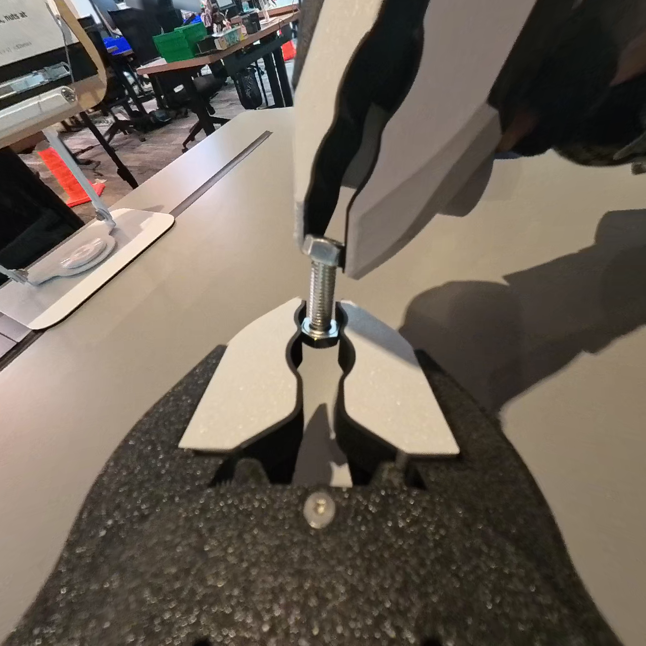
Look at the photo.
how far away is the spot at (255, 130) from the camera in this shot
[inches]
23.5 in.
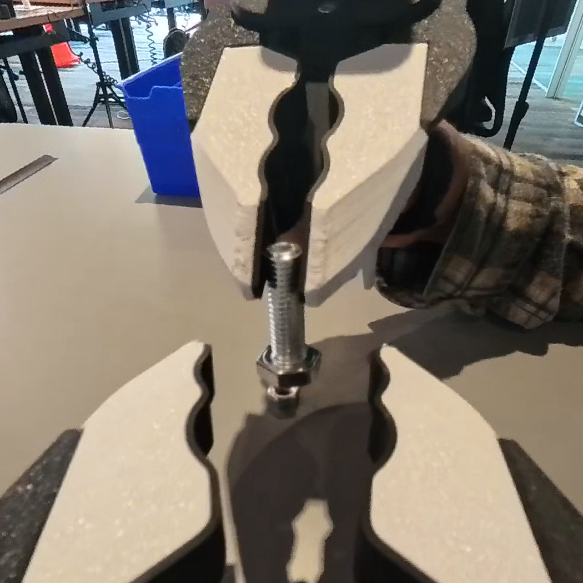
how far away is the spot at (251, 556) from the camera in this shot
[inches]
6.8 in.
